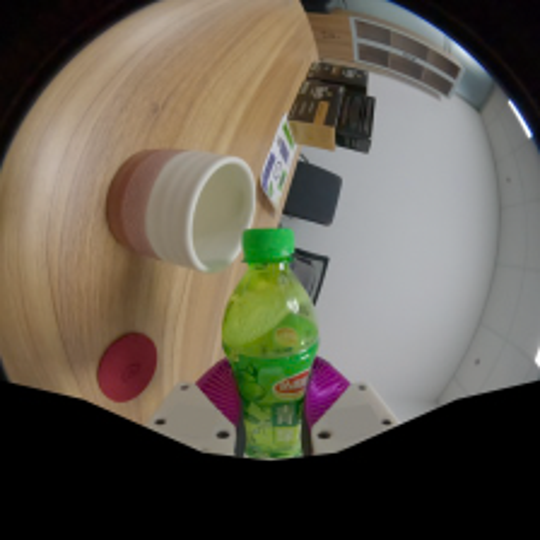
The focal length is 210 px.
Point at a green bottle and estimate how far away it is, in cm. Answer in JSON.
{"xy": [271, 343], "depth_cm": 9.2}
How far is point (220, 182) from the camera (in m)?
0.137
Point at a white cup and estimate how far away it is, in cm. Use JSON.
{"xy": [189, 206], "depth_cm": 8.7}
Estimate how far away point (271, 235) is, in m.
0.098
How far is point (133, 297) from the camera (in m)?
0.157
